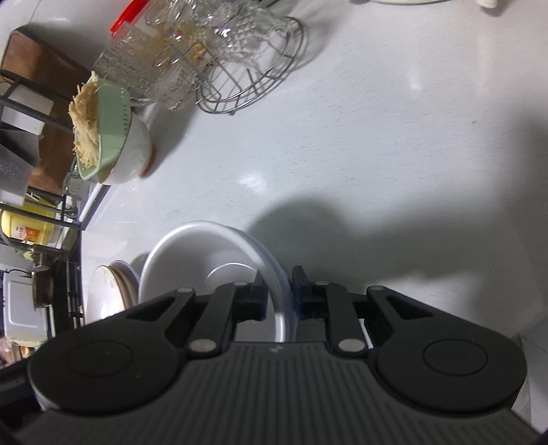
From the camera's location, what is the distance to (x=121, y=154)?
0.911 feet

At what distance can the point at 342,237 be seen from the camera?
171mm

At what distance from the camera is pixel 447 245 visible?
0.429 feet

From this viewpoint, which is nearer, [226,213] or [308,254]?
[308,254]

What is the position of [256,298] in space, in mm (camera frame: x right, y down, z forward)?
(-8, 34, 94)

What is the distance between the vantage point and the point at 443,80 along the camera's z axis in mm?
150

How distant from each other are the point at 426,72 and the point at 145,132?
13.66 inches

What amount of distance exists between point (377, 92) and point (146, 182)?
332 mm

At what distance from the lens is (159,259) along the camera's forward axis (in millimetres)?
157

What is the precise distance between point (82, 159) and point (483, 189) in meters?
0.486

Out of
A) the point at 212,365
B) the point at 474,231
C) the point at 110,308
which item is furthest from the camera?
the point at 110,308

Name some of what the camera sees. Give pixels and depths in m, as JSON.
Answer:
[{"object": "white bowl", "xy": [212, 267], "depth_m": 0.180}]

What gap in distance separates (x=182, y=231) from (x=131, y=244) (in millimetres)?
245

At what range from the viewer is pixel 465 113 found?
0.137 meters

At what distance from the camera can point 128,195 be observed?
1.239ft

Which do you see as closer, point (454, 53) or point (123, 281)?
point (454, 53)

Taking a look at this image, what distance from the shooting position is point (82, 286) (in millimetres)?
455

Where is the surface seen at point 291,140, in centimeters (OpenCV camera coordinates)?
(1.2, -6.0, 21.5)
